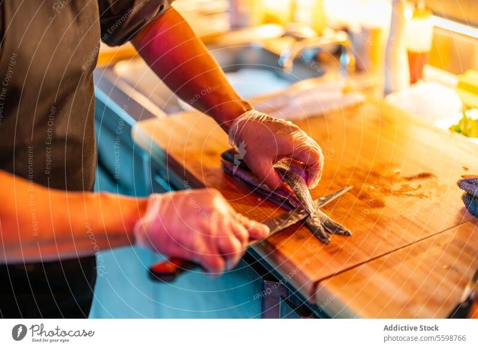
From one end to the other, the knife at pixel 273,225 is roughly 30.5 centimetres.
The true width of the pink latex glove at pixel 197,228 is 9.1 centimetres.
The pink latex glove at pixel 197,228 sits 97.8 centimetres from the camera.
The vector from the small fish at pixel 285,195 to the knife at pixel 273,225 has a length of 6.7 centimetres.
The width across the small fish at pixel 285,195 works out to 6.4 centimetres.
